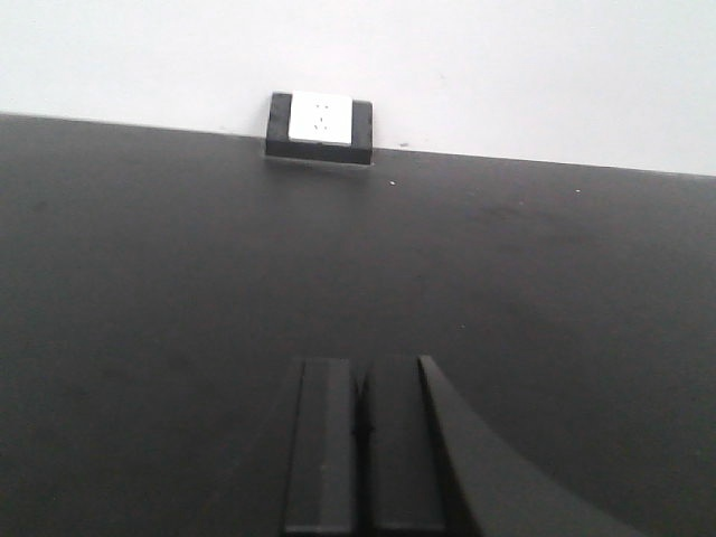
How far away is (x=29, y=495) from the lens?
0.878 feet

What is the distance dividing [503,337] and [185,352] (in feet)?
0.771

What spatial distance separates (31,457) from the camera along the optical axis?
0.943 ft

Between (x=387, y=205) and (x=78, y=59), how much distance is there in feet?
1.588

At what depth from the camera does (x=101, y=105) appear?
79.9 cm

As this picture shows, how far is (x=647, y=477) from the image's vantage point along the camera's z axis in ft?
1.050

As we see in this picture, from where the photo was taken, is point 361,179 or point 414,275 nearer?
point 414,275

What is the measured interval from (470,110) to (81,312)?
2.028ft

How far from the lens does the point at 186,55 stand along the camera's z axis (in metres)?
0.772

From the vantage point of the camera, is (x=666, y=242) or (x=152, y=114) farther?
(x=152, y=114)

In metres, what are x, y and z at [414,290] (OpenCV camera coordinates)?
(0.048, 0.035, 0.477)

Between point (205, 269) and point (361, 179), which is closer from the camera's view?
point (205, 269)

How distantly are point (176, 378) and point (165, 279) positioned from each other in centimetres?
12.3

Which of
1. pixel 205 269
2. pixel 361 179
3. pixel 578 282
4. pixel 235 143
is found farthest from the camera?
pixel 235 143

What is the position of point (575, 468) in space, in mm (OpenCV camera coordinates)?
(125, 126, 321)

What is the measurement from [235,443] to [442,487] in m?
0.254

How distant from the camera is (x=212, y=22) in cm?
75.4

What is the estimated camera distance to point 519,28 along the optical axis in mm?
778

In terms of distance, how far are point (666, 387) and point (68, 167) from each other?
63.3 centimetres

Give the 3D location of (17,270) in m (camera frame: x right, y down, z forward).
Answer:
(-0.268, 0.016, 0.439)

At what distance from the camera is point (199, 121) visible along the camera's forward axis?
2.680 ft

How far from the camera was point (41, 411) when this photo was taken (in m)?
0.315

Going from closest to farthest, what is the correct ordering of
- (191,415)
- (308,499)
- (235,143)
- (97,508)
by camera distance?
(308,499) → (97,508) → (191,415) → (235,143)
